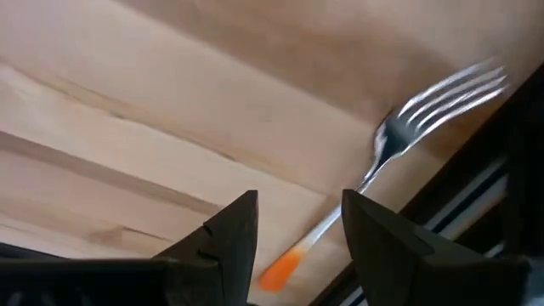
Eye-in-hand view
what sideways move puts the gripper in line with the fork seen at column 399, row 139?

5.5 centimeters to the right.

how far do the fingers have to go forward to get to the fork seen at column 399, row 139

About 4.5 centimeters.

